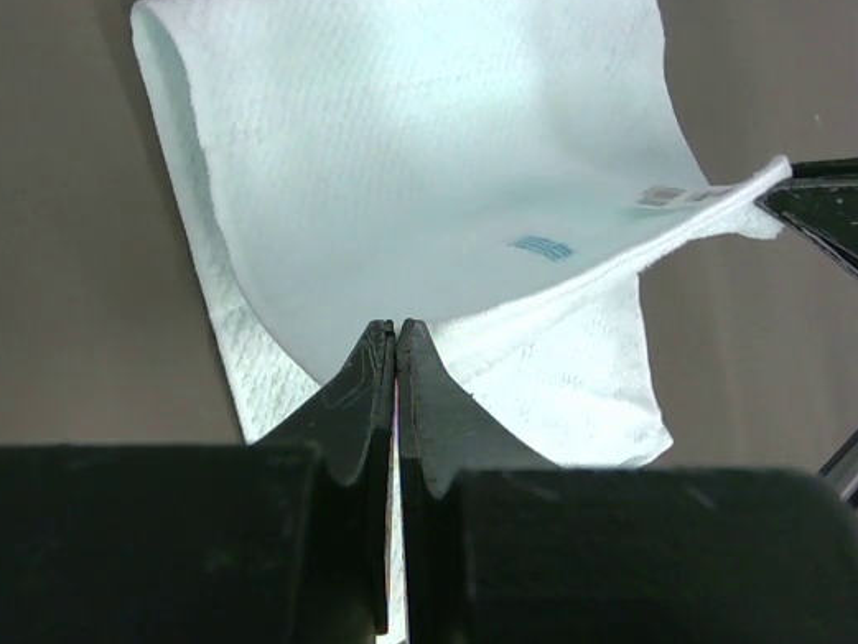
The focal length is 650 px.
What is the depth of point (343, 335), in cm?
20.5
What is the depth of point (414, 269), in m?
0.241
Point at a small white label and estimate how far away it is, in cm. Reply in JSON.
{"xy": [659, 196], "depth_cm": 26.4}
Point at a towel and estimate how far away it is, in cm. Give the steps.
Position in the image: (443, 145)
Edges: (187, 232), (753, 200)
Size in the image = √((753 - 187)² + (232 - 200)²) = 567 px
Real size ≈ 21.3 cm
Distance = focal length × real size / size in the image = 650 × 21.3 / 567 = 24.4 cm
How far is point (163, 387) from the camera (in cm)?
22.0
